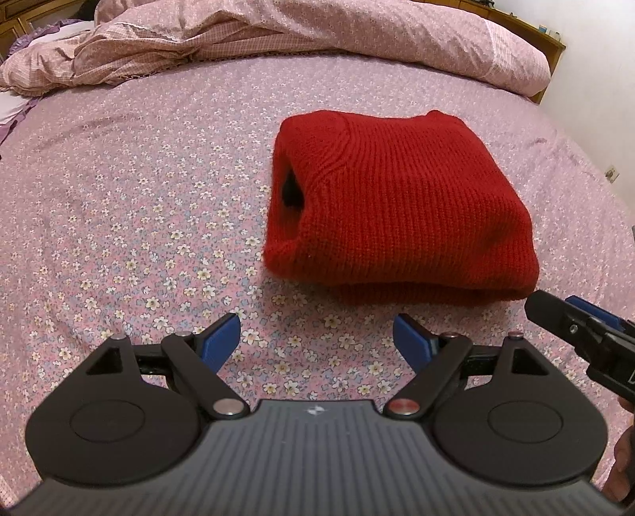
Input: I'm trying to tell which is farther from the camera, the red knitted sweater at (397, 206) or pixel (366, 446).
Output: the red knitted sweater at (397, 206)
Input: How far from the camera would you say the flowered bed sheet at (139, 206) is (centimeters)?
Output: approx. 27 cm
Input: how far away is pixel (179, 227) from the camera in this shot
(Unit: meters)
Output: approx. 0.26 m
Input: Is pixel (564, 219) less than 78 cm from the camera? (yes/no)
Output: yes
